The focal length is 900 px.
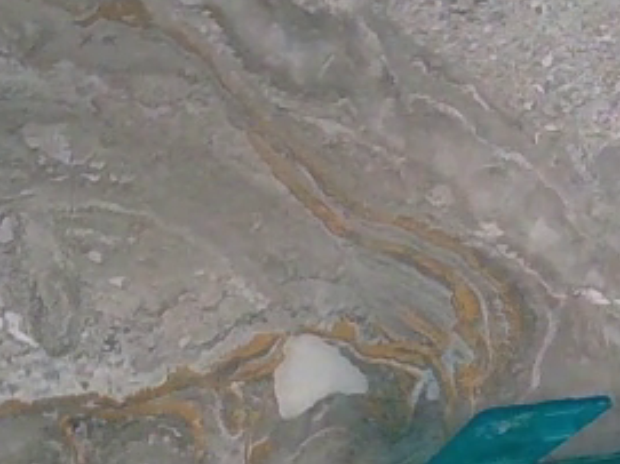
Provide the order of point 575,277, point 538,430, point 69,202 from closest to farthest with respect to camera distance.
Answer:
1. point 538,430
2. point 69,202
3. point 575,277

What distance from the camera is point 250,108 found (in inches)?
8.43

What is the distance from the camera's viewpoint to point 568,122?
9.16 inches

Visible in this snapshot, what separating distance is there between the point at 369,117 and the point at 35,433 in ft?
0.339

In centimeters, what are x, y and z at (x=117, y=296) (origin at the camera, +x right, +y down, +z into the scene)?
(-4.1, 1.4, 20.0)

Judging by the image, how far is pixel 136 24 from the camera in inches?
8.32

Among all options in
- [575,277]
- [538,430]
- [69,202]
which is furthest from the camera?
[575,277]

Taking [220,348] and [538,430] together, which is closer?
[538,430]

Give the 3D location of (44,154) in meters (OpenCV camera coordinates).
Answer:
(-0.055, -0.016, 0.202)

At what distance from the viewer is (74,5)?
209 millimetres

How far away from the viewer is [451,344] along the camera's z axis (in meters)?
0.216

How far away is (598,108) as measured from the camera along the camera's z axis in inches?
9.28

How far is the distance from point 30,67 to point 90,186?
0.028 metres

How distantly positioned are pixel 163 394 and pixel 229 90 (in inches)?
2.77

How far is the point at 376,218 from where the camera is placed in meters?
0.217

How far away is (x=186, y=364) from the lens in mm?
201

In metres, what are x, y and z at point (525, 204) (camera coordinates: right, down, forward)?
(0.055, -0.007, 0.226)

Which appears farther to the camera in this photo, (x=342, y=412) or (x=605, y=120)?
(x=605, y=120)

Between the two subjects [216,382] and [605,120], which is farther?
[605,120]

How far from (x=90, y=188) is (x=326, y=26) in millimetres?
67

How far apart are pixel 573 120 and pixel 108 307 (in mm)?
126

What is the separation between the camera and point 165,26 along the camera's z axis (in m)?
0.213
